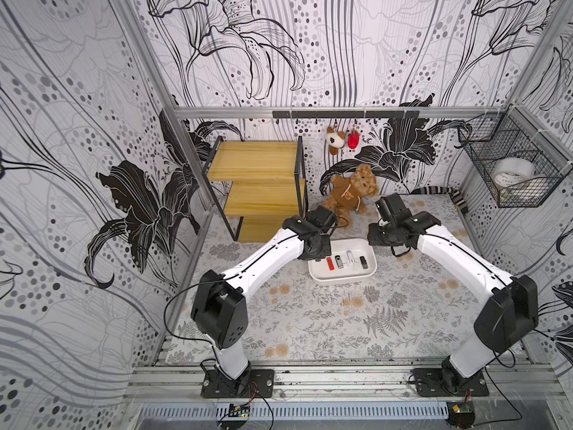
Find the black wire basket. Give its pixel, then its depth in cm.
(520, 166), 73.9 cm
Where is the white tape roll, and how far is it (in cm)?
(510, 170), 73.5 cm
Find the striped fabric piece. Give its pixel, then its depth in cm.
(456, 194), 123.1 cm
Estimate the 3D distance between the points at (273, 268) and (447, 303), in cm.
67.6
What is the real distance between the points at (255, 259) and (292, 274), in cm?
48.6
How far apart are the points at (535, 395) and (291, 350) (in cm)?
70.0
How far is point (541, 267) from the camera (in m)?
0.818
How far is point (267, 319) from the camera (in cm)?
88.0
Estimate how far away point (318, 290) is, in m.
0.943
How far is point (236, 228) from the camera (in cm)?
112.1
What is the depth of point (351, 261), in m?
1.001
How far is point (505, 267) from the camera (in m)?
0.977
